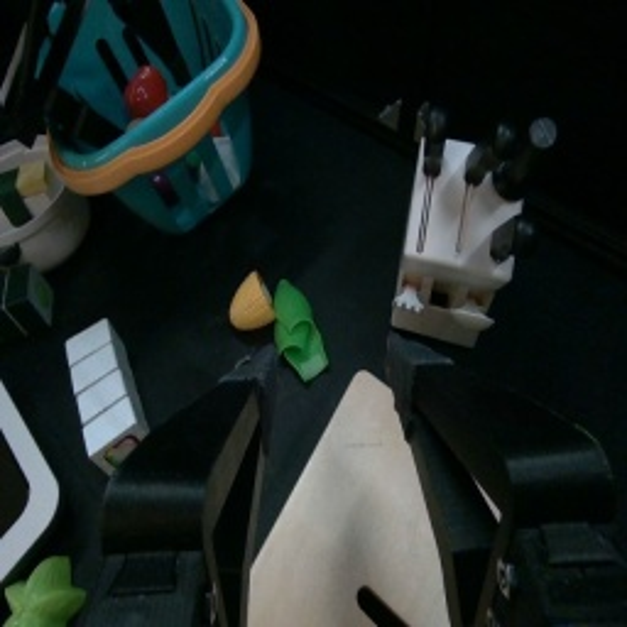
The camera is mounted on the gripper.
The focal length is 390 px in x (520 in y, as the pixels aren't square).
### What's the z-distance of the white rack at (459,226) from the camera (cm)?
25.4 cm, roughly.

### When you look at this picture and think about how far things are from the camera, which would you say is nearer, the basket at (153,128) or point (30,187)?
I'd say the basket at (153,128).

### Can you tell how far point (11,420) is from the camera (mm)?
297 mm, roughly.

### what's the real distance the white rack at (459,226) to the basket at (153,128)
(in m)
It's about 0.220 m.

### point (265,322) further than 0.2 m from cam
Yes.

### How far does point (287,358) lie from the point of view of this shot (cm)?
Somewhere near 33.3 cm.

